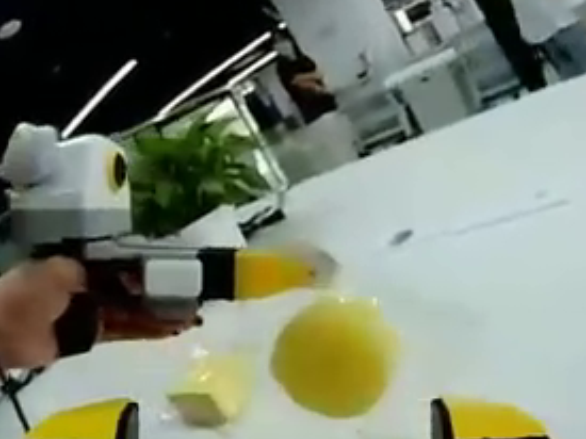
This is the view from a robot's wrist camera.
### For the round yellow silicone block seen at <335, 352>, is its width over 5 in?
nope

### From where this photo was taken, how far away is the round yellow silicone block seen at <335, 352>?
approx. 9.9 in

